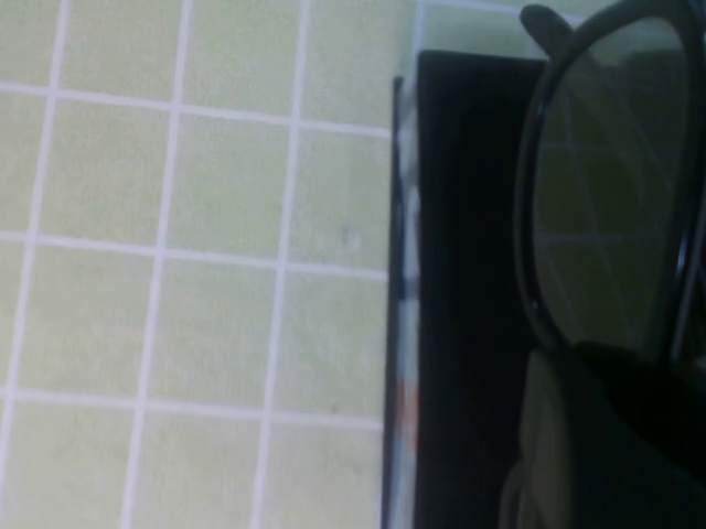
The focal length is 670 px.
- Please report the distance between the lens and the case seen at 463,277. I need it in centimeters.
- 20.0 cm, roughly.
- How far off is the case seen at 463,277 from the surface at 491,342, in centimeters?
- Straight line: 2.1 cm.
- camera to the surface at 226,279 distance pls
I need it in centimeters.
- Looks like 23.3 cm.
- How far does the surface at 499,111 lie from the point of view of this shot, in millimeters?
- 207 mm.
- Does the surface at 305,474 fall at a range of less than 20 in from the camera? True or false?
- True.
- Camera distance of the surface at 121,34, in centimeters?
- It's roughly 24.0 cm from the lens.
